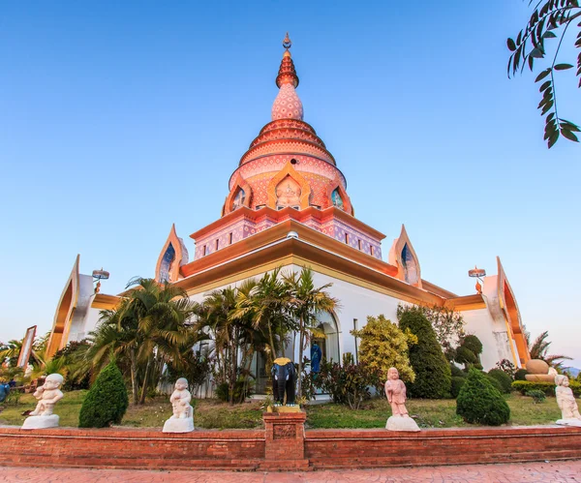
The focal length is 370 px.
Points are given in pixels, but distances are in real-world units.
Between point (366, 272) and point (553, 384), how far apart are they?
7.24 metres

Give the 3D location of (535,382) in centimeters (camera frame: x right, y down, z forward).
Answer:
(833, 482, 1265)

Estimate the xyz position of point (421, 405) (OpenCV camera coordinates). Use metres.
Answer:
(3.44, 4.30, 9.74)

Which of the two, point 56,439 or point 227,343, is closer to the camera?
point 56,439

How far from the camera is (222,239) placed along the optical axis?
57.4 feet

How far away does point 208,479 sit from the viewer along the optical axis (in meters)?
4.84

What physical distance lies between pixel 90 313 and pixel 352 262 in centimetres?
1244

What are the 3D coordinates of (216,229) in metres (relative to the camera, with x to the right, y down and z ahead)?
(-3.59, -0.56, 17.98)

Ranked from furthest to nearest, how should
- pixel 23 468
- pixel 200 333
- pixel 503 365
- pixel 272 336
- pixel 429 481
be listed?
pixel 503 365, pixel 200 333, pixel 272 336, pixel 23 468, pixel 429 481

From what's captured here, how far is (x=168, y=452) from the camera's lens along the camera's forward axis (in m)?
5.44

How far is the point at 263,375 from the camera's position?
10828 mm

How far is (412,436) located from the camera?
5.64 metres

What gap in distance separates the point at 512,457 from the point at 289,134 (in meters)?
17.7

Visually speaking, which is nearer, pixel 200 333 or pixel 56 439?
pixel 56 439

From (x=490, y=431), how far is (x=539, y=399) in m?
7.23

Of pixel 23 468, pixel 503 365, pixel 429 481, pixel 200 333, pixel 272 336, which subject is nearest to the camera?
pixel 429 481

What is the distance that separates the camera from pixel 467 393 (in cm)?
741

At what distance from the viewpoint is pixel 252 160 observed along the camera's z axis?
19.8 m

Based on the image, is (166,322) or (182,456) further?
(166,322)

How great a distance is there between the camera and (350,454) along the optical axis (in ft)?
17.7

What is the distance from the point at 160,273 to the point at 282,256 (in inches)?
378

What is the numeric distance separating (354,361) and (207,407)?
455cm

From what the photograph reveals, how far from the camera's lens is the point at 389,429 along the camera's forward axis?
234 inches
